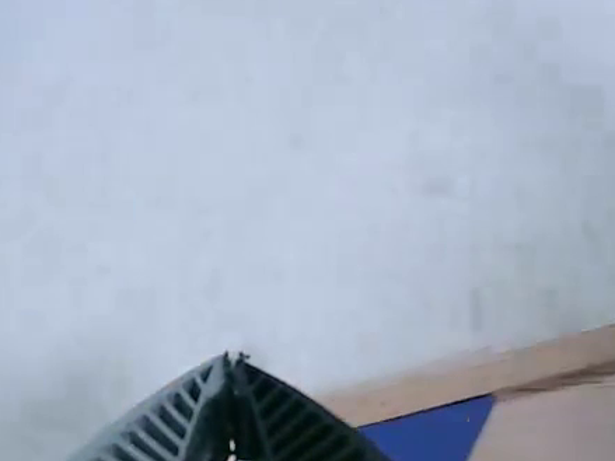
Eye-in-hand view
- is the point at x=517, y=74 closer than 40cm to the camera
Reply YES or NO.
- YES
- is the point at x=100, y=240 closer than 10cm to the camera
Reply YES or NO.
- NO
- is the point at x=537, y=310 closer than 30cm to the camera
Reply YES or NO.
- YES
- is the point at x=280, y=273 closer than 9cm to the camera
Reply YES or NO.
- NO
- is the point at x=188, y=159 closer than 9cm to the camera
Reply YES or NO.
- NO
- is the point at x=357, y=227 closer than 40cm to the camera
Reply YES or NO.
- YES
